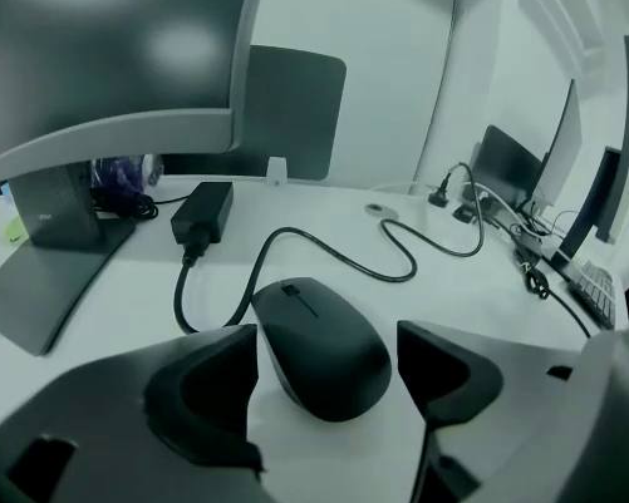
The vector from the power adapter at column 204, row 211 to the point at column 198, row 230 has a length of 1.2 inches.
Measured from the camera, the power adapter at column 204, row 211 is 7.7 inches away.
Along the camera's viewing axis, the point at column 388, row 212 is 12.9 inches out.
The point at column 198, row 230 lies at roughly 7.0 inches from the camera.
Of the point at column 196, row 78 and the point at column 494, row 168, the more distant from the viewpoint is the point at column 494, row 168.
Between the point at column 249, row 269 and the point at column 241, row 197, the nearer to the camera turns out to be the point at column 249, row 269.
